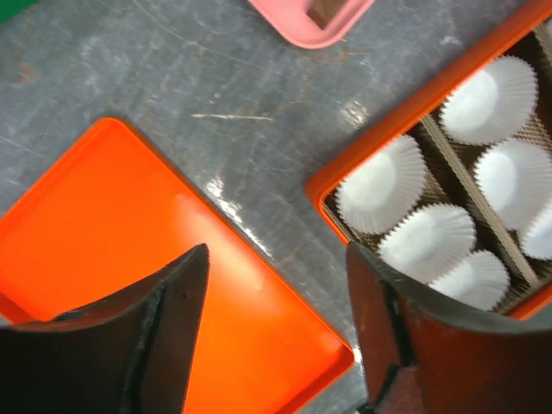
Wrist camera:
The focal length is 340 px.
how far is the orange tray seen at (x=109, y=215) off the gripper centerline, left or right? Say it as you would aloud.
Fifteen centimetres left
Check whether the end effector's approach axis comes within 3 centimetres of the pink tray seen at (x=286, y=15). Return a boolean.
True
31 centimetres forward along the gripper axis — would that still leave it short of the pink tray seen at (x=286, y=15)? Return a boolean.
False
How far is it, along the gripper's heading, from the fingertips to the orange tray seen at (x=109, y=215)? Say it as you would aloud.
Ten centimetres
